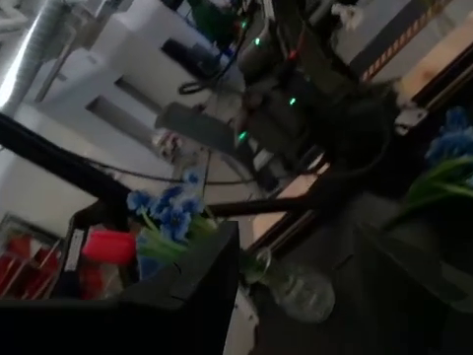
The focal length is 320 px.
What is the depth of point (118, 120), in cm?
523.1
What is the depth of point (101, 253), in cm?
29.6
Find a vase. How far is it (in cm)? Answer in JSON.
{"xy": [300, 286], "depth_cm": 43.1}
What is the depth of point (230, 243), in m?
0.09
